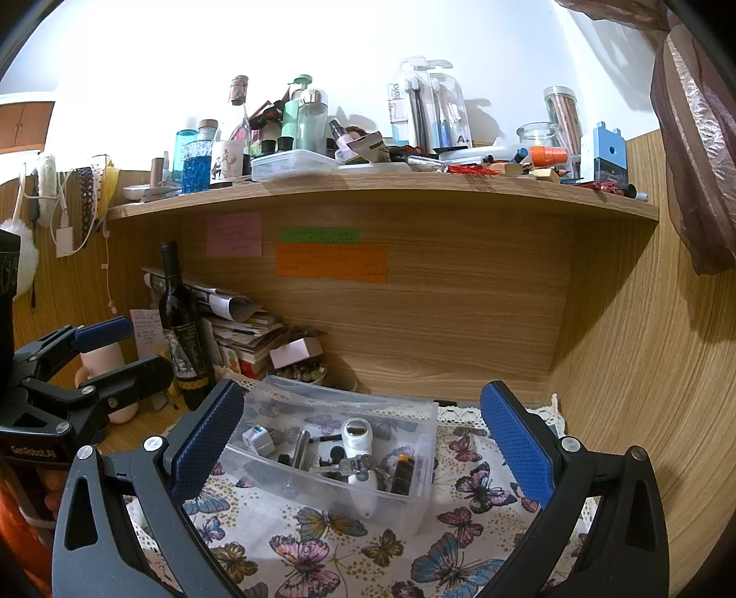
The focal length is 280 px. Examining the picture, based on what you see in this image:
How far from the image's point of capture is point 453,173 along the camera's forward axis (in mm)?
207

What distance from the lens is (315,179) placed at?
0.766 ft

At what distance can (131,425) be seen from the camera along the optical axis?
348 mm

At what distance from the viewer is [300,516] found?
248mm

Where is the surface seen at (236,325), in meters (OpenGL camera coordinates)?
(-0.215, -0.035, -0.461)

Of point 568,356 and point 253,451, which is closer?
point 253,451

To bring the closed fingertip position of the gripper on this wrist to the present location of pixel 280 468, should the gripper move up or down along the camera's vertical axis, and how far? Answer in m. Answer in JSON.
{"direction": "down", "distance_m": 0.128}

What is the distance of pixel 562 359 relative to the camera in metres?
0.38

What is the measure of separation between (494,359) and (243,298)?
0.47 m

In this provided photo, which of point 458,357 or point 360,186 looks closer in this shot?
point 360,186

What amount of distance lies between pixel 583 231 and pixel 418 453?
0.41 meters

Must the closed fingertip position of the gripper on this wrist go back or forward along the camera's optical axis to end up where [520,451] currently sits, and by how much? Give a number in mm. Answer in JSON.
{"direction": "back", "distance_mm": 55}

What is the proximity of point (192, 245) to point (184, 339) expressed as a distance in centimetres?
27.5

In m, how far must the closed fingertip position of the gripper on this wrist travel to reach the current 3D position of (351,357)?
0.40

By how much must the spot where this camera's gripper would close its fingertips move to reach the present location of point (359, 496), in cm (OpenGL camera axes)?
(-0.3, -14.7, -10.0)

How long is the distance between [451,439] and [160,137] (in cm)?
94.2

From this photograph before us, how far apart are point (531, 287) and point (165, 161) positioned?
0.64 metres

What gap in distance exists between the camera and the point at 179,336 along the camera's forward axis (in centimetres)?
37.8

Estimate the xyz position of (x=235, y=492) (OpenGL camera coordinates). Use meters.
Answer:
(-0.153, -0.229, -0.269)

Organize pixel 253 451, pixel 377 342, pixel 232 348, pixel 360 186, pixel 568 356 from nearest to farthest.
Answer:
pixel 360 186
pixel 253 451
pixel 568 356
pixel 232 348
pixel 377 342

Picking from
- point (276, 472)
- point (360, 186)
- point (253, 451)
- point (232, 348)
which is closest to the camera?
point (360, 186)

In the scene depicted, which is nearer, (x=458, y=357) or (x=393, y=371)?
(x=458, y=357)

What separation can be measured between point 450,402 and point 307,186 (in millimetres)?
409

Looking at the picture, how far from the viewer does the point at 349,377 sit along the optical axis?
537mm

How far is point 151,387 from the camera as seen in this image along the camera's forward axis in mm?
107

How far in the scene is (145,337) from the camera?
43.9cm

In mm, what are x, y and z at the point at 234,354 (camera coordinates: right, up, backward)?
(-214, -83, -445)
